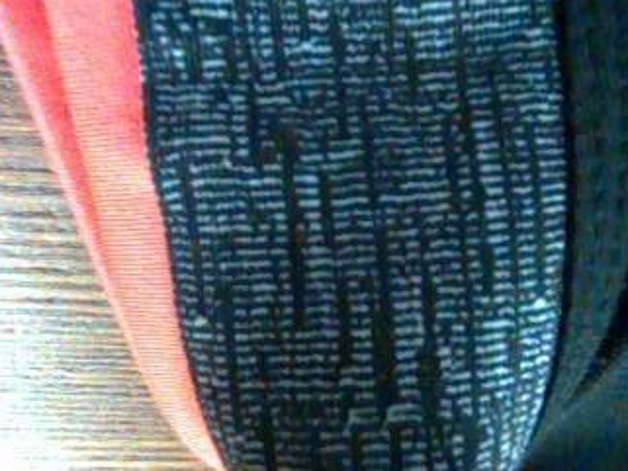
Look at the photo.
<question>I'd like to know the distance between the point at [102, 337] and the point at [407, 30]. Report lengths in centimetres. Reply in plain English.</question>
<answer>The point at [102, 337] and the point at [407, 30] sit about 5.4 cm from each other.</answer>
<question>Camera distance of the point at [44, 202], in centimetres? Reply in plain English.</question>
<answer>Seen from the camera, the point at [44, 202] lies at a depth of 7.8 cm.</answer>
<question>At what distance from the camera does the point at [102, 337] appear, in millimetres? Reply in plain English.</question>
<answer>The distance from the camera to the point at [102, 337] is 86 mm.</answer>
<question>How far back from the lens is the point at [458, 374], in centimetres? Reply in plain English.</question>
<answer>The point at [458, 374] has a depth from the camera of 6.5 cm.</answer>
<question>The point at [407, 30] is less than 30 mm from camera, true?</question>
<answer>no</answer>
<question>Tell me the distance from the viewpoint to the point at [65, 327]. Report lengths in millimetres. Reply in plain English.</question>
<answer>The point at [65, 327] appears at a camera distance of 85 mm.</answer>
